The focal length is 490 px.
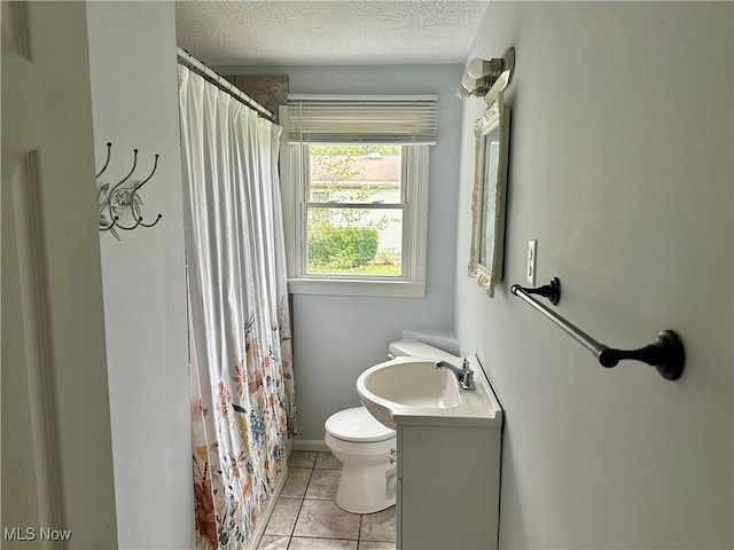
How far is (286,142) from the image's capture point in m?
2.94

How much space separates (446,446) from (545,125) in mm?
1064

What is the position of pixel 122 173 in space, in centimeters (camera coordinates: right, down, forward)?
(-63, -26, 127)

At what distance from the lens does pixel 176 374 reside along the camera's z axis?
157 centimetres

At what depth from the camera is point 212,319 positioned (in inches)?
72.1

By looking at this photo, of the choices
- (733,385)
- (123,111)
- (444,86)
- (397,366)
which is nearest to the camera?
(733,385)

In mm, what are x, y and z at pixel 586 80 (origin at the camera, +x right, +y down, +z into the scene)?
(408, -361, 917)

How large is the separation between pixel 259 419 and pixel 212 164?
1.21 m

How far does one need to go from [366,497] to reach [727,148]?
2.44 meters

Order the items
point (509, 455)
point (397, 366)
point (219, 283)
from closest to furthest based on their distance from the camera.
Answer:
point (509, 455)
point (219, 283)
point (397, 366)

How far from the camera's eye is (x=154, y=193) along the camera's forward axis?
143cm

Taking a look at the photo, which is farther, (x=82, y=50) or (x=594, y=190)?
(x=594, y=190)

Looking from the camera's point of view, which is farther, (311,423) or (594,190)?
(311,423)

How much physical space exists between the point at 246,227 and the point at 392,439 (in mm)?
1252

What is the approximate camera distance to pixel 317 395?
3170 mm

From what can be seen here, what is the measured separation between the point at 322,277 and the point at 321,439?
1.06 meters

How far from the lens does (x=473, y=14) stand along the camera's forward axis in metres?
2.13

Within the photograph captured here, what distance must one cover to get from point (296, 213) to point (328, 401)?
3.97 feet

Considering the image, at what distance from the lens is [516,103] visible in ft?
4.87

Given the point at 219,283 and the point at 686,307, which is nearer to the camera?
the point at 686,307

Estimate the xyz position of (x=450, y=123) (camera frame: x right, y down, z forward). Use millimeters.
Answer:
(483, -883, 2871)

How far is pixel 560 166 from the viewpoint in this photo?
1.06 m

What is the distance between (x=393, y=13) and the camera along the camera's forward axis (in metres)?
2.11
